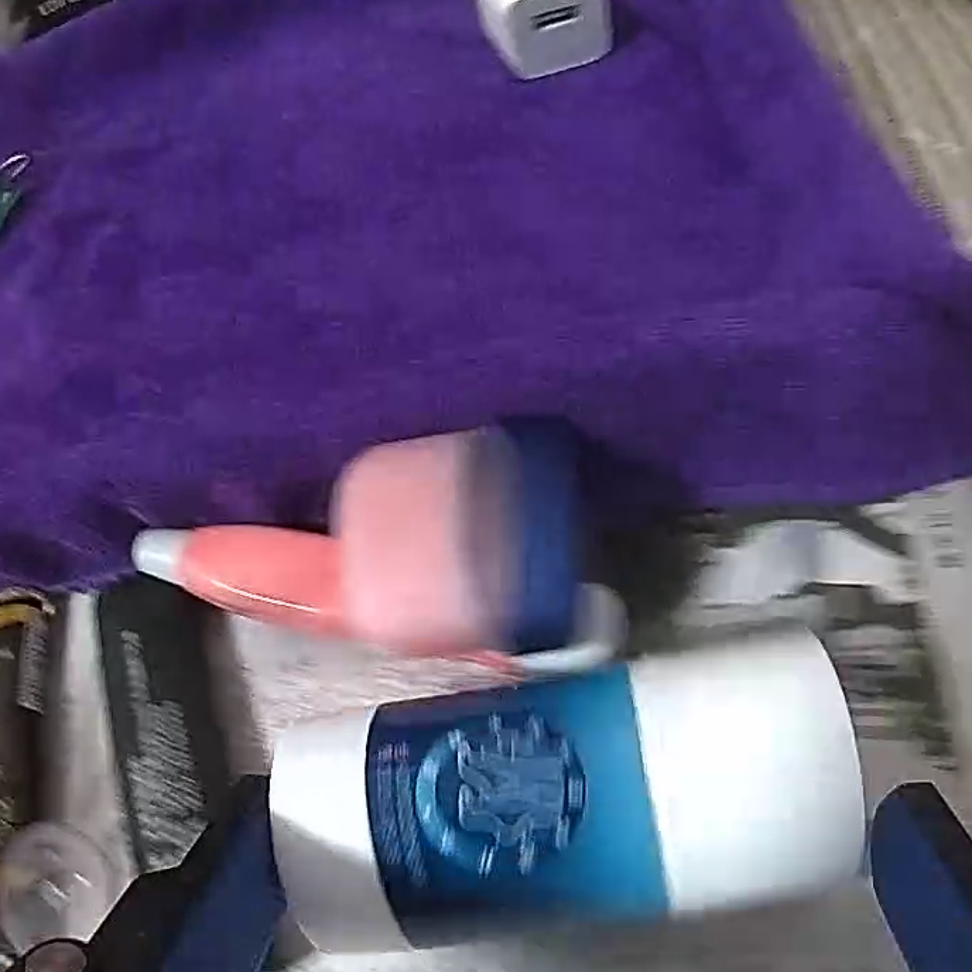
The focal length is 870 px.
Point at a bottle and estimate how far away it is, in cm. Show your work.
Location: (681, 781)
Opposite edges: (542, 681), (589, 918)
Size in the image = sqrt((589 - 542)^2 + (918 - 681)^2) = 242 px
Actual size: about 3.1 cm
Distance from the camera = focal length * actual size / size in the image = 870 * 3.1 / 242 = 11.1 cm
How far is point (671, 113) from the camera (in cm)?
19.3
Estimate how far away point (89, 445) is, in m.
0.132
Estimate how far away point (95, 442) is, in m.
0.132
